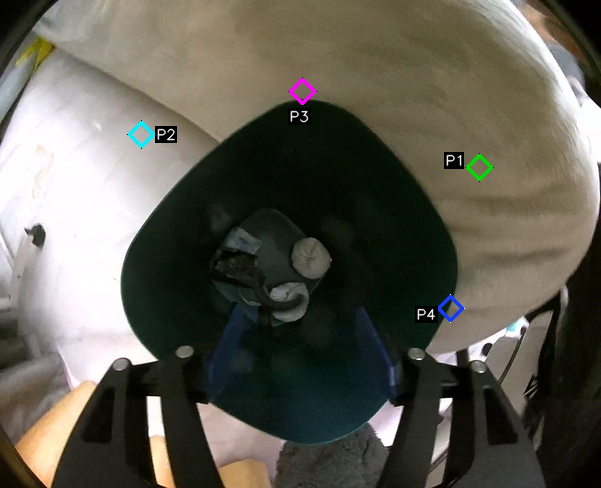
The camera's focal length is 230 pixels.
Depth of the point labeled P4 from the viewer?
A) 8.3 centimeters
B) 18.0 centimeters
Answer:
B)
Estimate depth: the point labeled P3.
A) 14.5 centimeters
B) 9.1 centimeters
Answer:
A)
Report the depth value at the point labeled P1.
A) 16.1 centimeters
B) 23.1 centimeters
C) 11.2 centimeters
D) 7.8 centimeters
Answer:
C)
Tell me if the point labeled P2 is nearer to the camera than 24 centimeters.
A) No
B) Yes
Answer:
A)
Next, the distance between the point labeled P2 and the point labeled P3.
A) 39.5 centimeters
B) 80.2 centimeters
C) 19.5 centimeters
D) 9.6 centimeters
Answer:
A)
